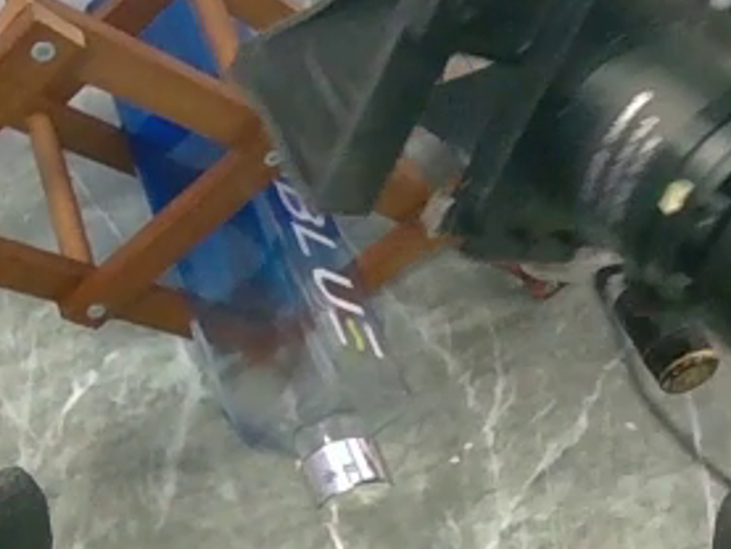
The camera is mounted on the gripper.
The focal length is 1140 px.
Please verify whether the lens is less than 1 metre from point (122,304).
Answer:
Yes.
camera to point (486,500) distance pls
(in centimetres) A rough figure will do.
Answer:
Around 53 centimetres.
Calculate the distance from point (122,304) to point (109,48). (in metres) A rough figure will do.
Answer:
Around 0.13 metres.
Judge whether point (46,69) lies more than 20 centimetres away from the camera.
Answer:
Yes.
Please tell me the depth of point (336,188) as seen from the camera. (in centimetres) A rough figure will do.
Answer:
Around 29 centimetres.
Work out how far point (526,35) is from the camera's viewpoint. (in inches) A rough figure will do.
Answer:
Around 11 inches.
